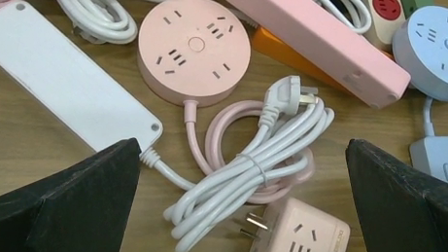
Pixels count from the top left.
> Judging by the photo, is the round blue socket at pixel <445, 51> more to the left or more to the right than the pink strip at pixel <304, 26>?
right
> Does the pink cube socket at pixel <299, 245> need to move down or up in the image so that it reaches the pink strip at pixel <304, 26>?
up
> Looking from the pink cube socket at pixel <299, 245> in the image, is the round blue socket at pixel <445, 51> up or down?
up
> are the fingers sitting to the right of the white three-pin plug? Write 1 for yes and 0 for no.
0
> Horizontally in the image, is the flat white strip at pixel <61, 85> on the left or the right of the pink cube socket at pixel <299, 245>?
left
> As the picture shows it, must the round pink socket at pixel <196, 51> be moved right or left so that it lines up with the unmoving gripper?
right
